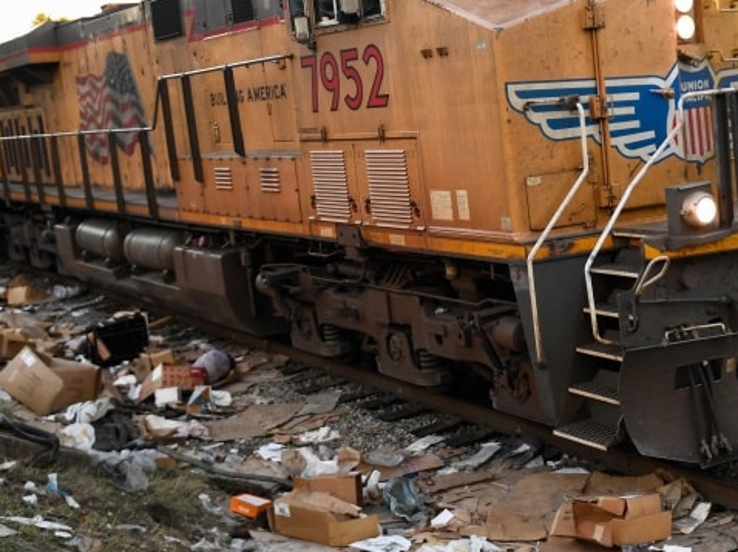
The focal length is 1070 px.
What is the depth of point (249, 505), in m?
6.758
